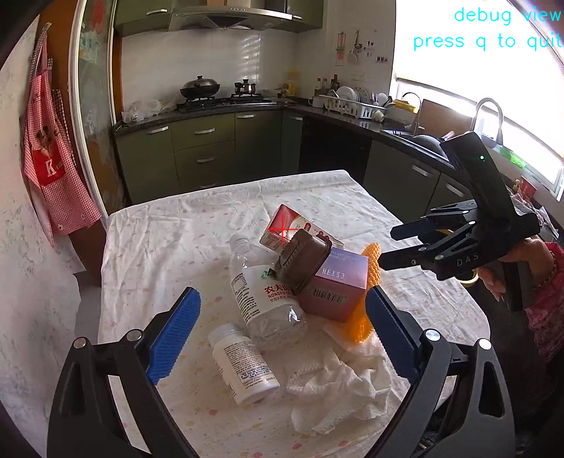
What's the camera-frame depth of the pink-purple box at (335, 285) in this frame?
21.7 centimetres
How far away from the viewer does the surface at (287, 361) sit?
21.5 centimetres
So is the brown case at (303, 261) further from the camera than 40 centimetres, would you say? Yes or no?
no
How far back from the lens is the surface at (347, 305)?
22.8 centimetres
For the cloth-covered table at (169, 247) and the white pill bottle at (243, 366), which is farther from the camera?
the cloth-covered table
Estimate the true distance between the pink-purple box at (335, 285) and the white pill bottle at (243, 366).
12.3 centimetres
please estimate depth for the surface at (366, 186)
109.7 centimetres
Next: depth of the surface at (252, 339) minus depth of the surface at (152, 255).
-12.2 centimetres
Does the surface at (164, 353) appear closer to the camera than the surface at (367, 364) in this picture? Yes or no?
yes
